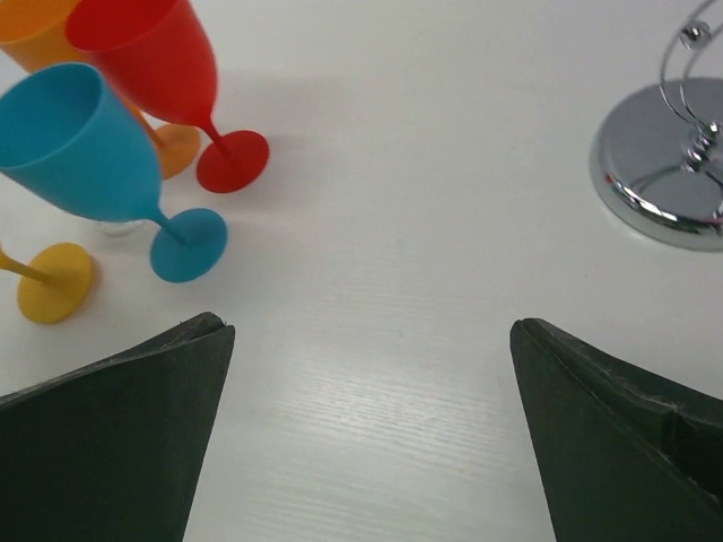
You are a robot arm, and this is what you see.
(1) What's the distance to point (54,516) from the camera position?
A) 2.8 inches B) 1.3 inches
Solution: A
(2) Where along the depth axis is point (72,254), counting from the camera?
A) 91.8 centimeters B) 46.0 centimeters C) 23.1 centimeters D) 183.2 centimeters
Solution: B
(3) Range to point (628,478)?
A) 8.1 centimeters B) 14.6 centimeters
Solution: A
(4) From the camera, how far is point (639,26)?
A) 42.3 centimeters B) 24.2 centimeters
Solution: A
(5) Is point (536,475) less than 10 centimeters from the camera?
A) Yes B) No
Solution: B
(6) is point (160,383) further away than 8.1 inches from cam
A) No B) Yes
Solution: A
